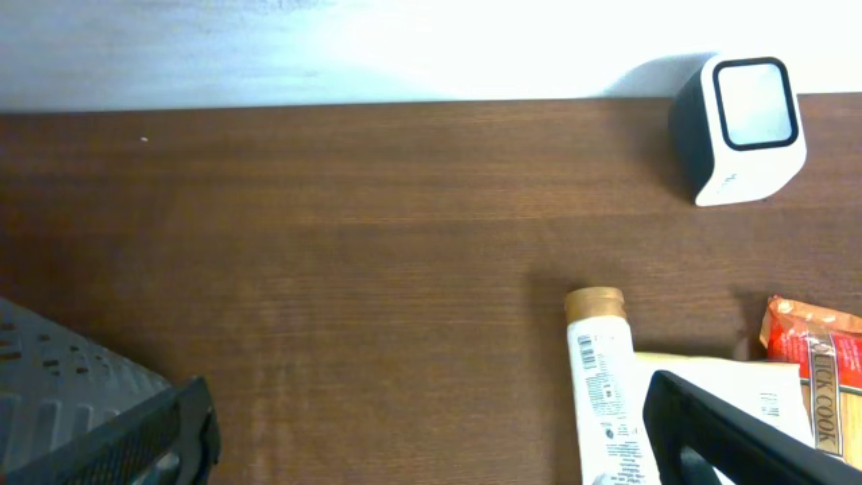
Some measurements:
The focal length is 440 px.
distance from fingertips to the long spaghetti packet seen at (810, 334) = 41.6 centimetres.
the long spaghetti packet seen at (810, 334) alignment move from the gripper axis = Right 31.6 centimetres, then down 15.5 centimetres.
